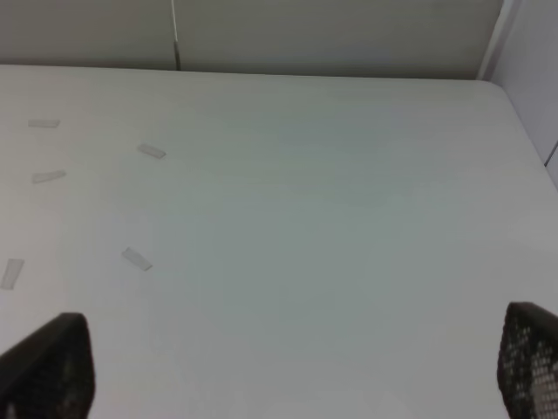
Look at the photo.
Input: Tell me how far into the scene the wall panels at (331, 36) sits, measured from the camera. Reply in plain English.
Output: The depth of the wall panels at (331, 36) is 27.2 inches.
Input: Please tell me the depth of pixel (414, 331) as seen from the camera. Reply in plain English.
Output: In camera coordinates, pixel (414, 331) has a depth of 17.2 inches.
